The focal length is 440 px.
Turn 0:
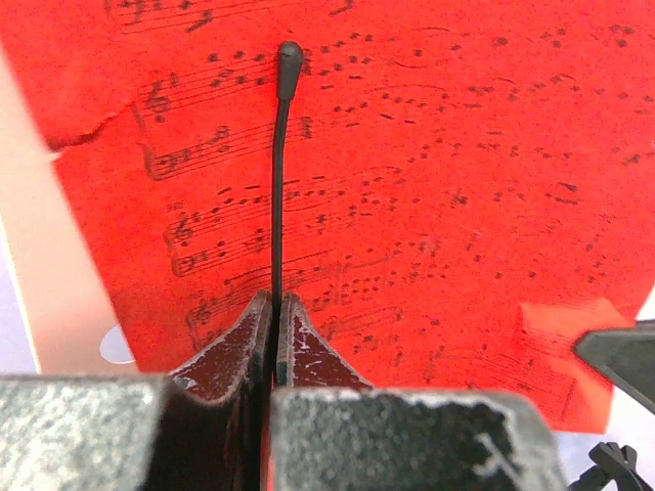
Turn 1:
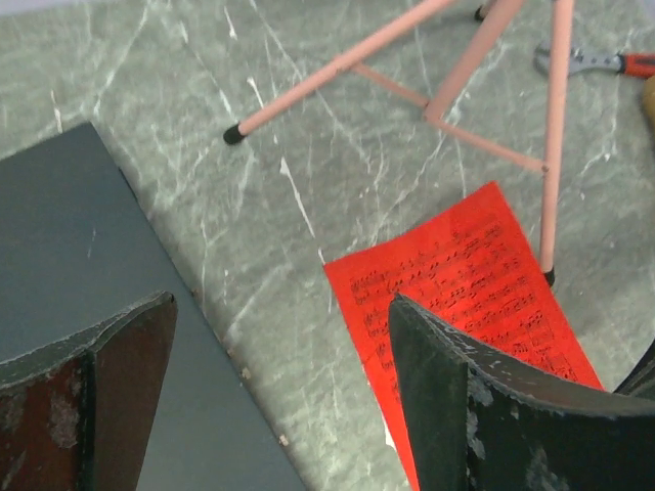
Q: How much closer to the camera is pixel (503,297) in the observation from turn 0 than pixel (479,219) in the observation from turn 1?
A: 24.2 cm
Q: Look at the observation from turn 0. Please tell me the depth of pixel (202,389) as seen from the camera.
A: 7.1 cm
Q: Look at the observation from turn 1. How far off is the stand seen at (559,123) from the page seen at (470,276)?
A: 15.6 cm
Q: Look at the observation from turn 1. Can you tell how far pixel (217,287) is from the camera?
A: 44.4 cm
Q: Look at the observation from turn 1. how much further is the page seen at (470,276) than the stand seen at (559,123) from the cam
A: 6.1 cm
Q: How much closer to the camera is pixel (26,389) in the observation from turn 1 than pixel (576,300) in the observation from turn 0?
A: 14.3 cm
